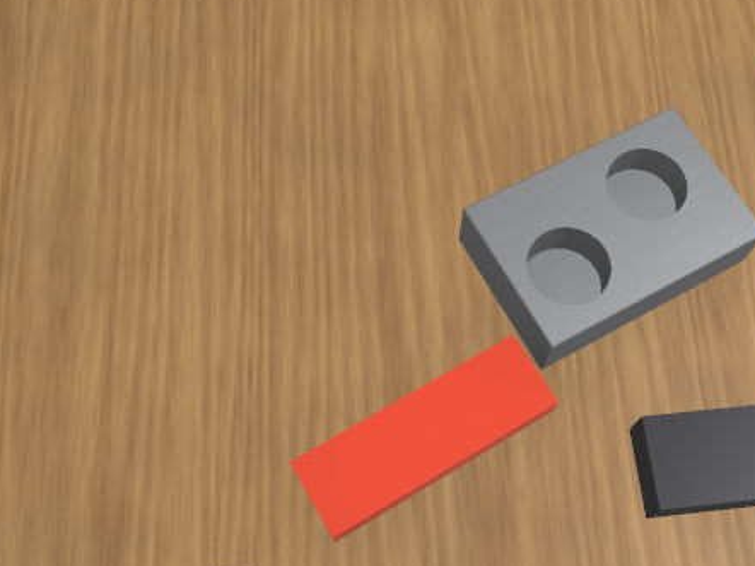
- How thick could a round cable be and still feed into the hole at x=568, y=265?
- 1.2 inches
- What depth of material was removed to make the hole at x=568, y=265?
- 0.7 inches
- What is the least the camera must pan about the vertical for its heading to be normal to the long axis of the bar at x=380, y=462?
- 30 degrees
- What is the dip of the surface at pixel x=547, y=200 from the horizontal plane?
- 0 degrees
